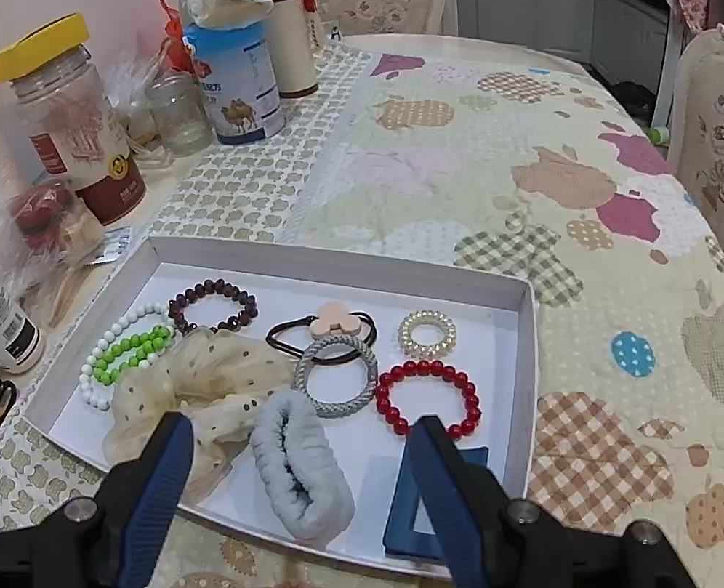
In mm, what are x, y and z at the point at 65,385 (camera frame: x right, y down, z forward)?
(-237, 74, 296)

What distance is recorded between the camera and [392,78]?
0.681 metres

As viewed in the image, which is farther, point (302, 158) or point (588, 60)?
point (588, 60)

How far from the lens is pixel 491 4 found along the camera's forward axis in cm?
261.9

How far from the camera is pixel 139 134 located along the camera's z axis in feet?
1.824

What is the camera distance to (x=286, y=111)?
615mm

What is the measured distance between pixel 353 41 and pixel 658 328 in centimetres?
82.8

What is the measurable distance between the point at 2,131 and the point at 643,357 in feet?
2.261

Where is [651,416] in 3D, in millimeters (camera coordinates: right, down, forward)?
(212, 84, 263)

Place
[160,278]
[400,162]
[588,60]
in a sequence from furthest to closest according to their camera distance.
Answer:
1. [588,60]
2. [400,162]
3. [160,278]

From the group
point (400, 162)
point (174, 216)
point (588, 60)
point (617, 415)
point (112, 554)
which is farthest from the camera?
point (588, 60)

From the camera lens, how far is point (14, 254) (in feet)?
1.178

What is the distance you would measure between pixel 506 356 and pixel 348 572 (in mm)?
180

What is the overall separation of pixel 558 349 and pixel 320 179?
306 millimetres

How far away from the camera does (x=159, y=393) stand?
0.265m

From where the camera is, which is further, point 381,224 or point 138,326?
point 381,224

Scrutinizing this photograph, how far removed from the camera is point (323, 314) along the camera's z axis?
13.17 inches

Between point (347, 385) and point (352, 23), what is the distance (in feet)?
4.531

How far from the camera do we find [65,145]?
38.7 cm

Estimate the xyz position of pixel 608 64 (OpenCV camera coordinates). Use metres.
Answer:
(1.767, -1.573, 2.450)

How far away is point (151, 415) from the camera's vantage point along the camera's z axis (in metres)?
0.252

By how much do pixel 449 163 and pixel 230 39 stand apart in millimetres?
296

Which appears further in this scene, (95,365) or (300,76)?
(300,76)
